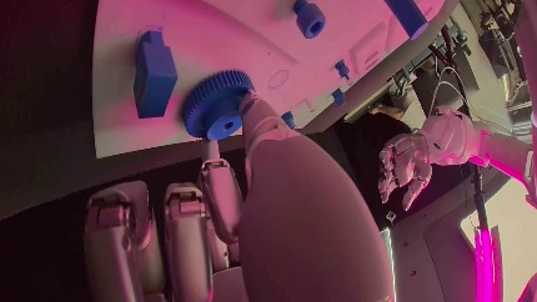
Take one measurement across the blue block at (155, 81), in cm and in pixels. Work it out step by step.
Actual size ≈ 3.3 cm
Edges: (155, 30), (155, 117)
Size in pixels = 117 − 30 = 87 px
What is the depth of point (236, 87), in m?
0.12
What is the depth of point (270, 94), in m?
0.18
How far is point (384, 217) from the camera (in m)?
2.17
